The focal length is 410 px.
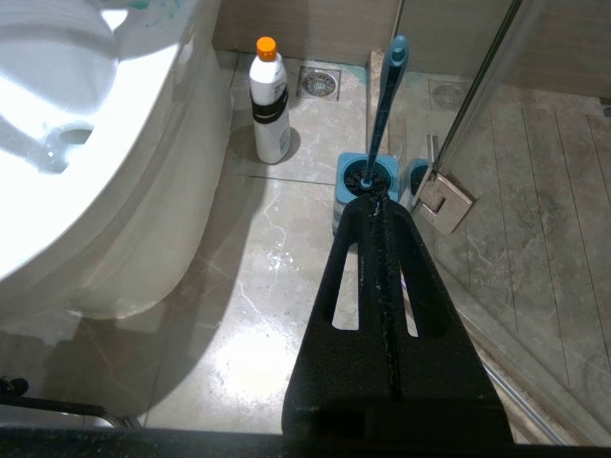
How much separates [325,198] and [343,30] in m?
0.41

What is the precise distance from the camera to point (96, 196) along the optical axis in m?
0.39

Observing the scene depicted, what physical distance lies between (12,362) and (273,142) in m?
0.59

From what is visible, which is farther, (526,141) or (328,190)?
(328,190)

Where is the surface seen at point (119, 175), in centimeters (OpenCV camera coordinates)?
(-18.2, -5.3, 41.6)

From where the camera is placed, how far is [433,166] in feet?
1.61

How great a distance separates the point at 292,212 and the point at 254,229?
0.279ft

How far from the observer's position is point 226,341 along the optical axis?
28.69 inches

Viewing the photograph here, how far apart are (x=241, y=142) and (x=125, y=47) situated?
432 mm

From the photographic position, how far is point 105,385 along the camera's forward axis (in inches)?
27.40

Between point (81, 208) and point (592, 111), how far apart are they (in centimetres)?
44.1

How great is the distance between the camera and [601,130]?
1.020 ft

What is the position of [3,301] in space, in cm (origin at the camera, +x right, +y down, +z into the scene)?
(-26.7, 6.5, 37.9)

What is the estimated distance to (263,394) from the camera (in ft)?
2.27

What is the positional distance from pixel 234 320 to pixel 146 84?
1.427 feet

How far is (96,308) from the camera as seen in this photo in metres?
0.65

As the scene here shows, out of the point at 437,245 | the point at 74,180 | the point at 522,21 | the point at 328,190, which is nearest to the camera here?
the point at 522,21

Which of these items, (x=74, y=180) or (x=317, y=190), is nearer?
(x=74, y=180)

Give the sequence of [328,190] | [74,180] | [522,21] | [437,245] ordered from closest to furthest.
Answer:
[522,21] < [74,180] < [437,245] < [328,190]

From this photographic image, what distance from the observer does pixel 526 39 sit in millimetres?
310

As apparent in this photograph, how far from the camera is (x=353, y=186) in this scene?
0.69 meters

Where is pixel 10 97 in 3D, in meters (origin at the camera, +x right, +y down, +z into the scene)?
(-0.413, -0.185, 0.602)

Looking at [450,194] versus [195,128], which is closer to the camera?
[450,194]
